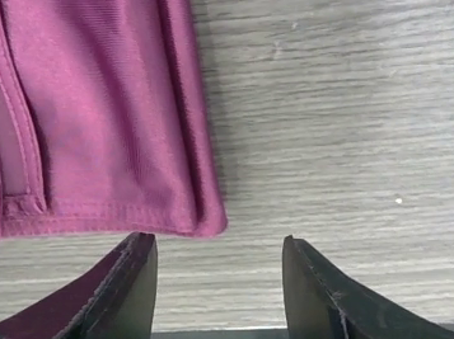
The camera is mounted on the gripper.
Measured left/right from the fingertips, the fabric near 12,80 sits 7.2 cm left.
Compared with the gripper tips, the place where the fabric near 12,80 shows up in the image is higher.
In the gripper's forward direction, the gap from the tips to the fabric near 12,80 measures 6.1 cm.
